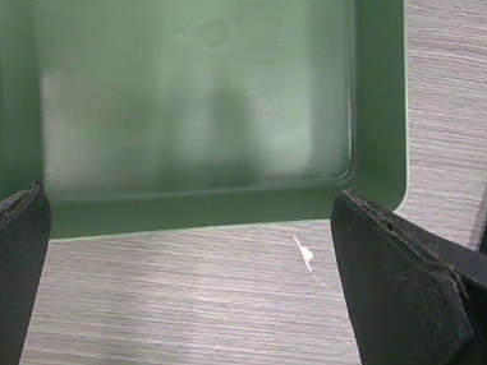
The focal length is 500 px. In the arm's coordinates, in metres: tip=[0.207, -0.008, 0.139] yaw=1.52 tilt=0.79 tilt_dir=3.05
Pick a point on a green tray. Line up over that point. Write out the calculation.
Green tray: pixel (173, 5)
Going straight down, the gripper lands at: (185, 155)
Gap right in the picture ≈ -0.006 m
Gap up in the picture ≈ 0.080 m
Picture right, in the arm's axes = (cos(yaw), sin(yaw)) = (cos(1.52), sin(1.52)) = (0.051, 0.999)
Picture up, in the arm's axes = (-sin(yaw), cos(yaw)) = (-0.999, 0.051)
Move = gap right * picture right + gap up * picture up = -0.006 * (0.051, 0.999) + 0.080 * (-0.999, 0.051) = (-0.080, -0.002) m
New position = tip + move = (0.207, -0.008) + (-0.080, -0.002) = (0.127, -0.010) m
Length of the move = sqrt((-0.080)^2 + (-0.002)^2) = 0.080 m
Lined up before the move (within 0.02 m)? 0.080 >= 0.02, so no
